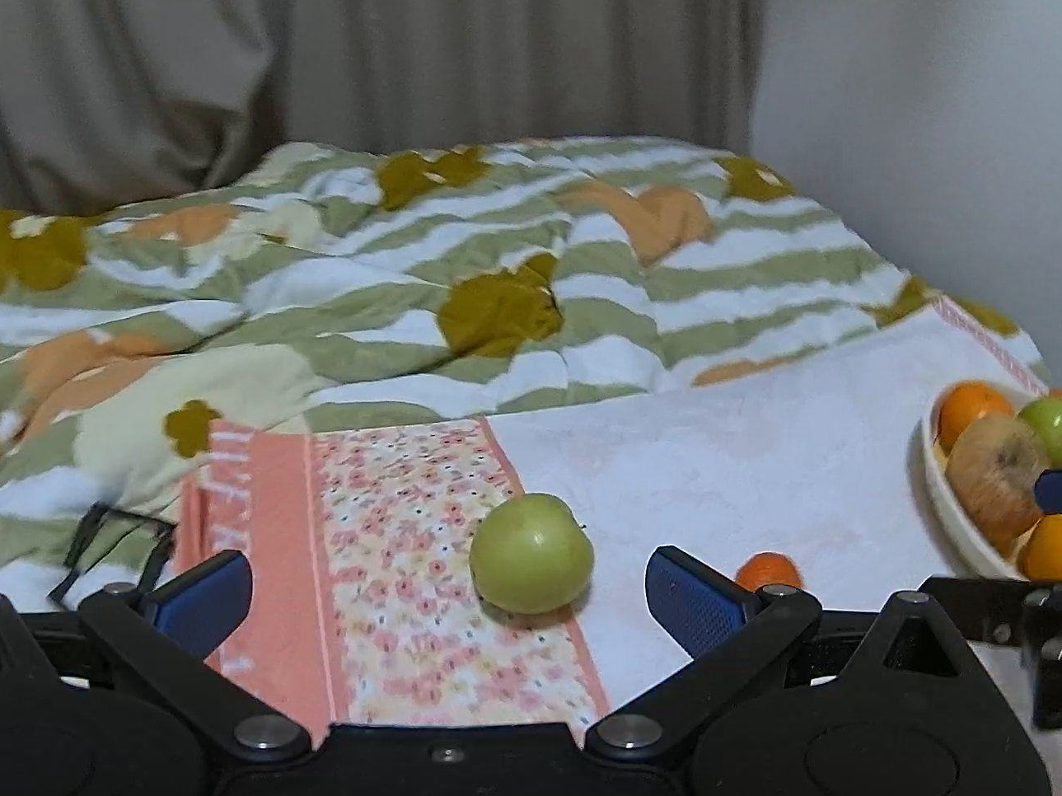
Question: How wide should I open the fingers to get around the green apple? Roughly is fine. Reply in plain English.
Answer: Looks like 5 cm.

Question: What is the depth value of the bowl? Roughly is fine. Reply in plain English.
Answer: 25 cm.

